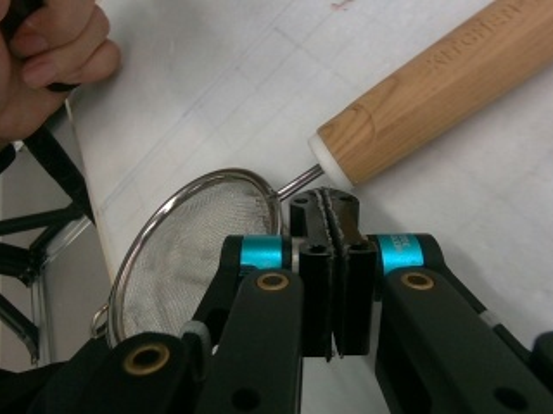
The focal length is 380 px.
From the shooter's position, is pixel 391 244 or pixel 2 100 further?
pixel 2 100

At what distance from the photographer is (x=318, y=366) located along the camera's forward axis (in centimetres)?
10.1

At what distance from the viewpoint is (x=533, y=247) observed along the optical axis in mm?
84

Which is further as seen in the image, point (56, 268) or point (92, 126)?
point (56, 268)

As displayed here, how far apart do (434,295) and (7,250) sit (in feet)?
5.05

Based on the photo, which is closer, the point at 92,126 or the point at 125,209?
the point at 125,209

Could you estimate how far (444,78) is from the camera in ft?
0.31

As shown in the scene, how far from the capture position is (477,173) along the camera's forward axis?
97 mm

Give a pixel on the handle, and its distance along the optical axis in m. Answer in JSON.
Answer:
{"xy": [469, 87], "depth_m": 0.094}

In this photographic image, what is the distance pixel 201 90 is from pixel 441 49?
0.372 feet

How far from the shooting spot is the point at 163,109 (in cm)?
19.0

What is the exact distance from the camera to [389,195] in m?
0.11

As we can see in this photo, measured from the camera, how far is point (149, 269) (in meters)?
0.14

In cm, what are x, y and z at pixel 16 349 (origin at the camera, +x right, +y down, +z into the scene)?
(-81.8, 44.9, 118.4)

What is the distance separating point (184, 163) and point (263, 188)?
0.06 m

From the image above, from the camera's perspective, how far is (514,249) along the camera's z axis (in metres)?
0.09

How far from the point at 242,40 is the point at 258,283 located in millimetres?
142

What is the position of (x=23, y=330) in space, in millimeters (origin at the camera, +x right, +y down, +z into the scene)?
(-803, 393, 1193)

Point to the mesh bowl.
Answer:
[192,250]
